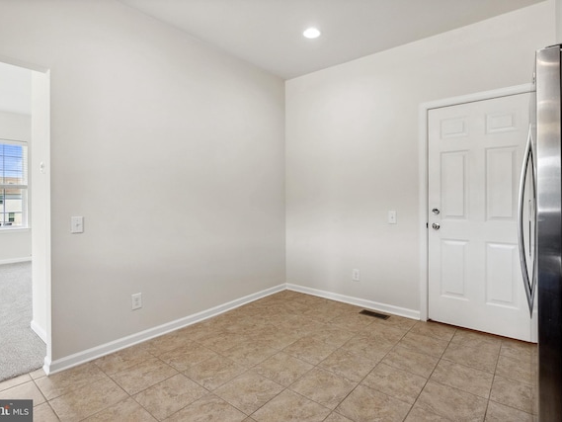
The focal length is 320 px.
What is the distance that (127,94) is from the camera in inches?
99.5

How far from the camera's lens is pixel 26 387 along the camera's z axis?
1989 millimetres

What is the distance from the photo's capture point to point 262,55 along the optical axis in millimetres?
3394

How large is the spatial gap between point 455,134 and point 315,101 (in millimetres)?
1624

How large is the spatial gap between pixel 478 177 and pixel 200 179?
253 cm

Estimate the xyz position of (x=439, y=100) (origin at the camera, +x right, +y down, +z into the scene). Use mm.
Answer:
(1468, -1028, 2948)

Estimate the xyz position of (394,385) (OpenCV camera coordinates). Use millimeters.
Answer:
(719, 1107, 2009)

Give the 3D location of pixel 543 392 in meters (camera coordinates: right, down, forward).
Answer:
(0.99, 0.68, 1.20)

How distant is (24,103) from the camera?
5.24 meters

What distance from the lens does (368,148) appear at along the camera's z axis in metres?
3.37

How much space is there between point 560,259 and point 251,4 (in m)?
2.56

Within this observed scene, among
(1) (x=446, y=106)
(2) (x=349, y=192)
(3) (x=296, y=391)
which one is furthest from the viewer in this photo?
(2) (x=349, y=192)

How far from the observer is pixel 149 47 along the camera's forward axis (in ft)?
8.70

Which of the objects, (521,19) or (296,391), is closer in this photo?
(296,391)

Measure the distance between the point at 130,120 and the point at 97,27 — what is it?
675 millimetres

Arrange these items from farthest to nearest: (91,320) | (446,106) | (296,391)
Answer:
1. (446,106)
2. (91,320)
3. (296,391)

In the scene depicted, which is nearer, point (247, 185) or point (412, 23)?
point (412, 23)

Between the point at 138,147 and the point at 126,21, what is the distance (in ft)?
3.23

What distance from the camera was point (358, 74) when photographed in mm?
3447

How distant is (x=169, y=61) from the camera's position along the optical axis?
9.19ft

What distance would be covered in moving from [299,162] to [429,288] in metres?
2.03

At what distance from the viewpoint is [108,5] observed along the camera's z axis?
239cm
